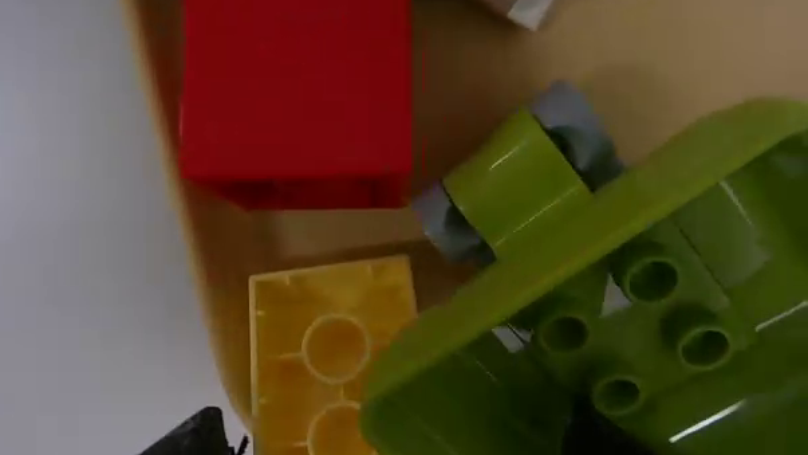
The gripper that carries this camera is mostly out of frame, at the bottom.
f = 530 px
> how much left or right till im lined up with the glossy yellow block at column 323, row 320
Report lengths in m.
Left by 0.013 meters.
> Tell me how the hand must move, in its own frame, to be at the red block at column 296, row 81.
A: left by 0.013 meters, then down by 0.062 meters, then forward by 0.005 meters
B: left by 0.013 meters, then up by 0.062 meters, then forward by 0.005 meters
B
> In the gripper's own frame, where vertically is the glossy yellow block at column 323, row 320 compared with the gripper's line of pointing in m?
Up by 0.017 meters.
